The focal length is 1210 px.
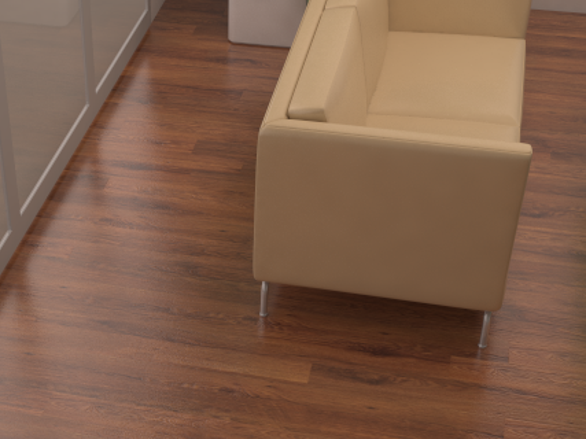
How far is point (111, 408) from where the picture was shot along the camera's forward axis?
13.2ft

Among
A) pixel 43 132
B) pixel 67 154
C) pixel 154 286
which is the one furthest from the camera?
pixel 67 154

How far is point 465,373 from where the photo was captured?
4.25 metres

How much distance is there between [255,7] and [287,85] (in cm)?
201

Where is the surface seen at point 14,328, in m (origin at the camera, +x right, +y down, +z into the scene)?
(-1.02, 0.40, 4.34)

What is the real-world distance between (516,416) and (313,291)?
91 cm

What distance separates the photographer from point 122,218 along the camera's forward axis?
495 centimetres

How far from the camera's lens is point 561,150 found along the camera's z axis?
18.1 feet

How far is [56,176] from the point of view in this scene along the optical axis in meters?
5.12

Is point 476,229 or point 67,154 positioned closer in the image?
point 476,229

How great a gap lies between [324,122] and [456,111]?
103cm

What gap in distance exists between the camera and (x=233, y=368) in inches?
166

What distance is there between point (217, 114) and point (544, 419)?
2.28m

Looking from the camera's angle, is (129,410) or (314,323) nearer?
(129,410)

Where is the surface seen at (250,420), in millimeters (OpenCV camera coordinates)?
(-140, 667, 4004)

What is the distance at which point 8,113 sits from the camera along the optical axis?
176 inches

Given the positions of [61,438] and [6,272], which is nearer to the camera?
[61,438]

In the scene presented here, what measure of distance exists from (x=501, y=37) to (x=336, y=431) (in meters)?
2.23

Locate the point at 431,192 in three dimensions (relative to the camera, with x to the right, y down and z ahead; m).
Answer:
(0.44, -0.08, 4.04)

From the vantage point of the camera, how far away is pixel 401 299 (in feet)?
14.2

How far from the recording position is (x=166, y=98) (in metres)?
5.80

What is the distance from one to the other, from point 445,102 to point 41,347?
189 cm

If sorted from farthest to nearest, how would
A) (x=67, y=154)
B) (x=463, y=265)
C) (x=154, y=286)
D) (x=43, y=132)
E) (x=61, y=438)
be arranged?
1. (x=67, y=154)
2. (x=43, y=132)
3. (x=154, y=286)
4. (x=463, y=265)
5. (x=61, y=438)
